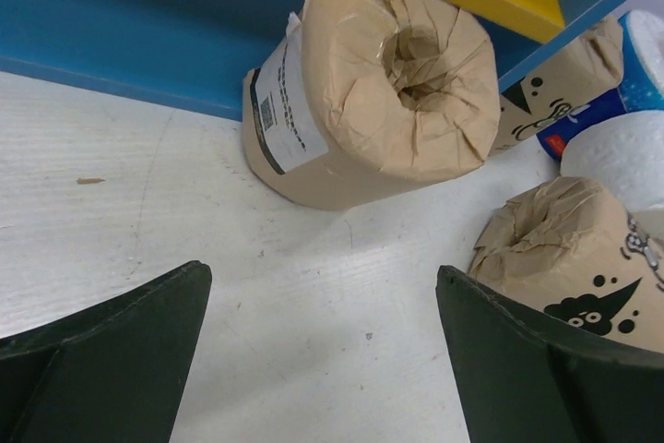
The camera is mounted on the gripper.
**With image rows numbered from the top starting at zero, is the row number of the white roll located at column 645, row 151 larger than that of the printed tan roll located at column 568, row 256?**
No.

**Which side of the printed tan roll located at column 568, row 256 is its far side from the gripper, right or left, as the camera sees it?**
Right.

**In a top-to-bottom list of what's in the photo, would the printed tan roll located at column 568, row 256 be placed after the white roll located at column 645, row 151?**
Yes.

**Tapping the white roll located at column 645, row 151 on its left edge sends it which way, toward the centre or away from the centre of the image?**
Away from the centre.

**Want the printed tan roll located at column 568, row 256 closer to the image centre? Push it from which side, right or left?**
Right.

